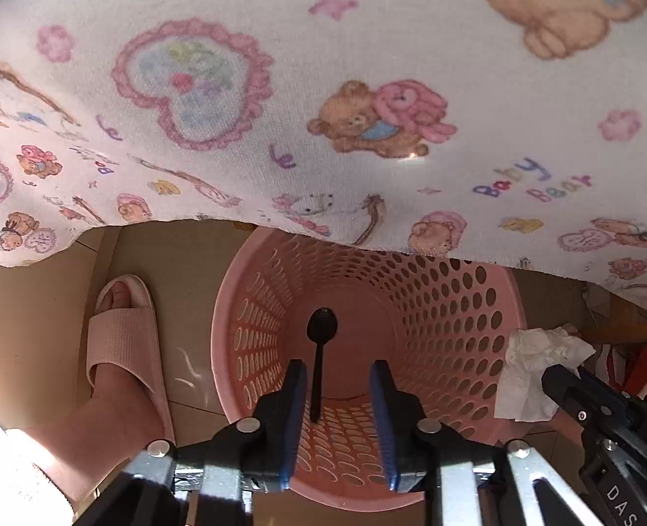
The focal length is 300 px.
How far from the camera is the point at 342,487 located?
173 mm

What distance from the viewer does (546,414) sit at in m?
0.13

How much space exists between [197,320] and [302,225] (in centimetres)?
32.3

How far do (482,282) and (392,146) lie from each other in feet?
0.70

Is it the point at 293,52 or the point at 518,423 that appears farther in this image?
the point at 518,423

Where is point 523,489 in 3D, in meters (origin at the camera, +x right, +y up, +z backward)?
(0.045, -0.050, -0.042)

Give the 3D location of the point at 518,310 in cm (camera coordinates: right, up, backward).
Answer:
(16.0, -3.6, -20.8)

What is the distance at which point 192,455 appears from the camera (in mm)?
68

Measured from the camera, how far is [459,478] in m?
0.05

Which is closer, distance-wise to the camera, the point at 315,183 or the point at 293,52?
the point at 293,52

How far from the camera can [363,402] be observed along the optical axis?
0.36 m

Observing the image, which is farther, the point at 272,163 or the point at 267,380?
the point at 267,380

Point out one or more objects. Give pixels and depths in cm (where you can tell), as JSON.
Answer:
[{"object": "soft printed cloth", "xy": [338, 110], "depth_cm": 6.1}, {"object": "tan floor", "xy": [34, 307]}, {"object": "black plastic spoon", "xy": [319, 350]}, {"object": "pink basket", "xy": [456, 307], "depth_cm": 28.3}]

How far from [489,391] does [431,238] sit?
0.591 ft

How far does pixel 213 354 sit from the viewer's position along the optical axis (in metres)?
0.17

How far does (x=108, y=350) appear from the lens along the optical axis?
28.7cm

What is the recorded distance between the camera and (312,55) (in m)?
0.04
